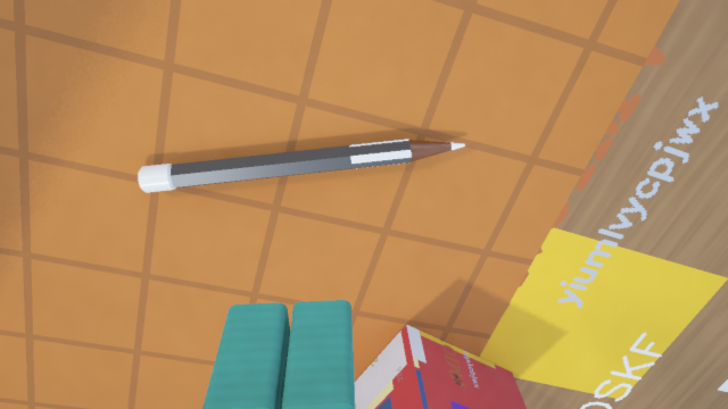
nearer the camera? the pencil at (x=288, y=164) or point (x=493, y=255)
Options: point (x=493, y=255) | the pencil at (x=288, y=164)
the pencil at (x=288, y=164)
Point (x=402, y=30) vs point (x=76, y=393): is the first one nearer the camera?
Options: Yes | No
Yes
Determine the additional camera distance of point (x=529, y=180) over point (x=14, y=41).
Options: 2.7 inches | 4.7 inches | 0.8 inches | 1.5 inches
1.5 inches
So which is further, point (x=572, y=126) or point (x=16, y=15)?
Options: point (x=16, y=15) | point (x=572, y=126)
point (x=572, y=126)
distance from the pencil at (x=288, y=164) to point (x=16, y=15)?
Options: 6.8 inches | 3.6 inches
3.6 inches
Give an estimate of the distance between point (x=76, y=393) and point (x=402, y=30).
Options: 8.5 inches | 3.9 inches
8.5 inches
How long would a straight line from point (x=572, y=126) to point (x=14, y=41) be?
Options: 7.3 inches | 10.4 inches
7.3 inches
